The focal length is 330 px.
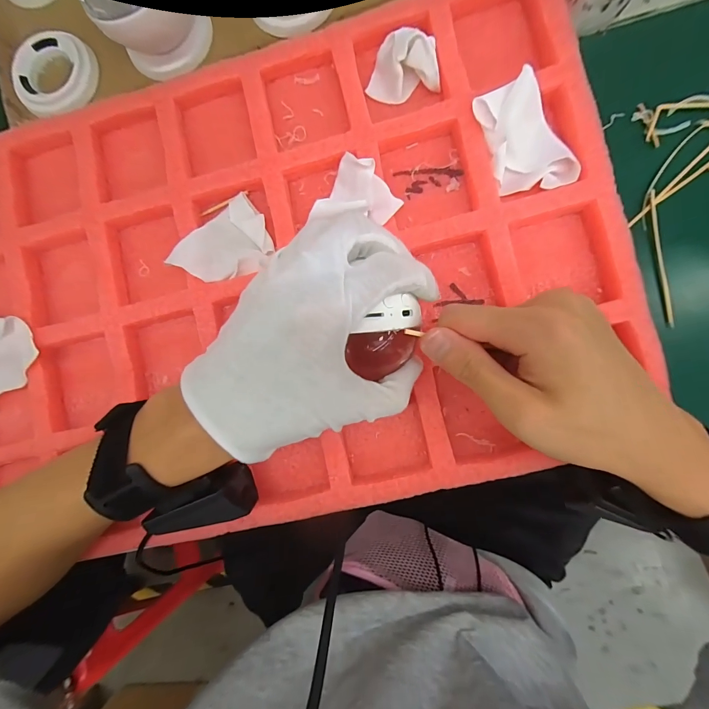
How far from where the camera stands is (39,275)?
25.3 cm

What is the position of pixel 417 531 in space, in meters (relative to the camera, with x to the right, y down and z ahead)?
(0.077, 0.216, 0.412)

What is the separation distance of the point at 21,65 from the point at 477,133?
376 millimetres

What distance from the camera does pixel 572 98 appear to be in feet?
0.690

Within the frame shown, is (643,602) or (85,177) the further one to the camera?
(643,602)

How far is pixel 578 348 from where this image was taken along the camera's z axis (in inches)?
5.73

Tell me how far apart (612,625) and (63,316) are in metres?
1.354

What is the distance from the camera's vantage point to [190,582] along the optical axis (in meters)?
0.865

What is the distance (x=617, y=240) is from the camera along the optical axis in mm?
209

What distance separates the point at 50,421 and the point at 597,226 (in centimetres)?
40.3

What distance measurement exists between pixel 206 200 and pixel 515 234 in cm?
22.3

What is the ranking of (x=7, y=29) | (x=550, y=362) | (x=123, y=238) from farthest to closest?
(x=7, y=29) > (x=123, y=238) > (x=550, y=362)

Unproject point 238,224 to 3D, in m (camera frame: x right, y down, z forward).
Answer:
(-0.086, -0.096, 0.245)

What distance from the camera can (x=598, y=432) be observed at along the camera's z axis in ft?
0.493

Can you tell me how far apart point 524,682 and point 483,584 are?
9.1cm

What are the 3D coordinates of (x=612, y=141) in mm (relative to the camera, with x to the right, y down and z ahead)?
(189, -156, 242)

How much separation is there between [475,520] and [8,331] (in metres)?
0.537

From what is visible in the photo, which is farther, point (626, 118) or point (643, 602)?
point (643, 602)

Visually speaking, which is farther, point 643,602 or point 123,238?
point 643,602

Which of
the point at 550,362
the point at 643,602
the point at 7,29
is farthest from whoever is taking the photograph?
the point at 643,602

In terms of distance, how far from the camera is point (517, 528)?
1.474 ft

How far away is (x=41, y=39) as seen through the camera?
0.274 meters

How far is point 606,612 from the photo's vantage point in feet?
3.005
